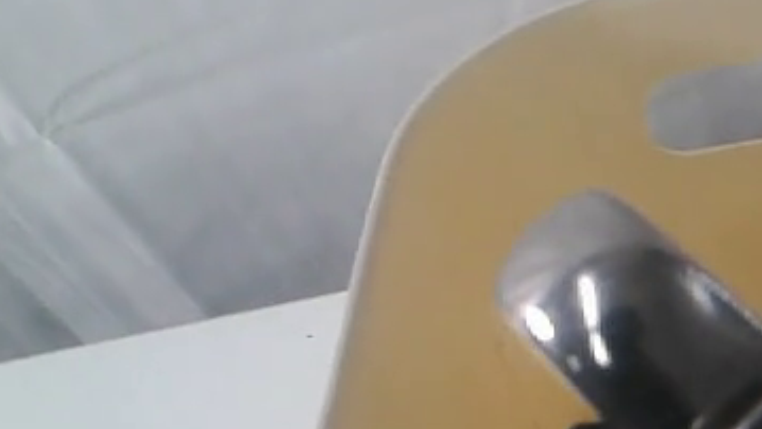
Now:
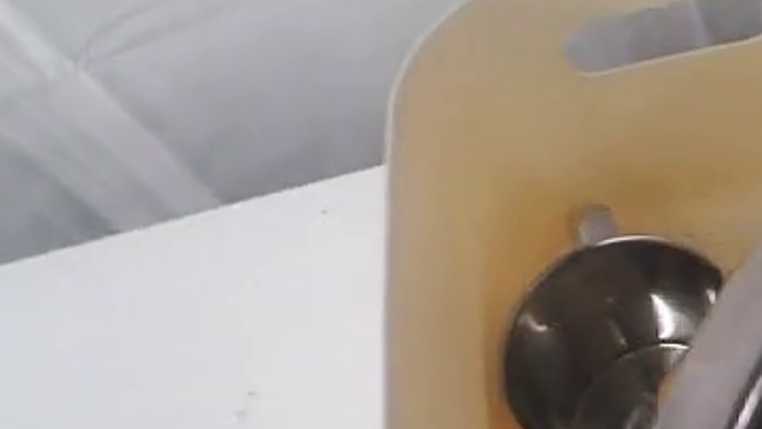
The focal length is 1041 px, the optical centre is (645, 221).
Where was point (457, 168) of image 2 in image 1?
[474, 264]
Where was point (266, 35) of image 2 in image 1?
[274, 106]
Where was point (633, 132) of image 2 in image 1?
[730, 243]
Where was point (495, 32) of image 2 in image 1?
[549, 76]
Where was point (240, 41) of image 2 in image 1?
[242, 113]
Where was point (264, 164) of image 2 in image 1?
[262, 273]
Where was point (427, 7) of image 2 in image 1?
hidden
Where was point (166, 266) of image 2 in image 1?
[106, 388]
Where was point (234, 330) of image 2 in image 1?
out of view
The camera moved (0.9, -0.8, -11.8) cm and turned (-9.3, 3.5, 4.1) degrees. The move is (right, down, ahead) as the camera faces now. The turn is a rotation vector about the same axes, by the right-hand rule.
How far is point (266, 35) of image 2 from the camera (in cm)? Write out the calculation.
Same point in image 1: (274, 106)
Lens distortion: small
Corrected for the turn = (274, 106) rotated by (9.3, -3.5, -4.1) degrees = (174, -44)
Parallax in x = 174 - 266 = -92 px
Pixels from centre = 174 - 645 = -471 px
Depth = (focal length * move right - pixels from centre * move ahead) / parallax = (1041 * 0.9 - (-471) * (-11.8)) / (-92) = (936.9 - 5557.8) / (-92) = -4620.9 / (-92) = 50.2 cm
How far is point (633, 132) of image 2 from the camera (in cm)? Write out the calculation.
Same point in image 1: (730, 243)
Lens distortion: small
Corrected for the turn = (730, 243) rotated by (9.3, -3.5, -4.1) degrees = (662, 69)
Parallax in y = 69 - 132 = -63 px
Pixels from centre = 69 - 221 = -152 px
Depth = (focal length * move down - pixels from centre * move ahead) / parallax = (1041 * (-0.8) - (-152) * (-11.8)) / (-63) = (-832.8 - 1793.6) / (-63) = -2626.4 / (-63) = 41.7 cm
